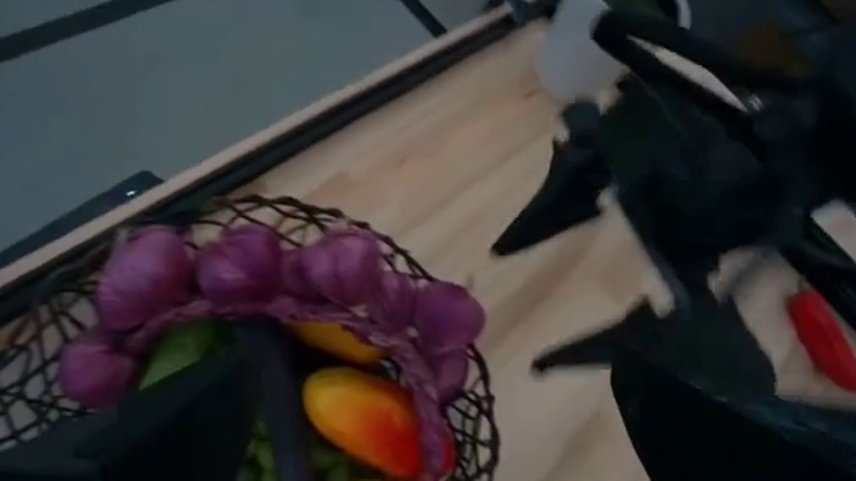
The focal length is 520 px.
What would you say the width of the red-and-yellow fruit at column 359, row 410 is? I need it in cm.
It measures about 5.3 cm.
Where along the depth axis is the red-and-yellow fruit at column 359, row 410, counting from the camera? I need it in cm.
That's 33.6 cm.
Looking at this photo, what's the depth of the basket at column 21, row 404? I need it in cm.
Roughly 33.8 cm from the viewpoint.
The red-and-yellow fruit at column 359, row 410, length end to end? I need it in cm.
Around 8.4 cm, longest side.
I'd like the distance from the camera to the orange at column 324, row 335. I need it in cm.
Around 37.4 cm.
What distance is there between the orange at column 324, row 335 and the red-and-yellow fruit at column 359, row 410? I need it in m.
roughly 0.065 m
